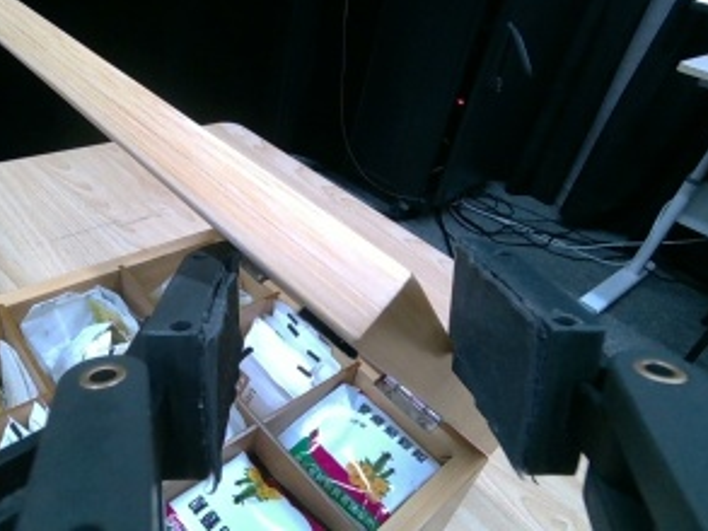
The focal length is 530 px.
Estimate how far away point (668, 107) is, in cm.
181.9
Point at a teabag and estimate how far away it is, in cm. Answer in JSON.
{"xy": [363, 462], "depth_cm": 24.8}
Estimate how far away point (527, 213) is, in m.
2.166
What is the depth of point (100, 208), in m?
0.500
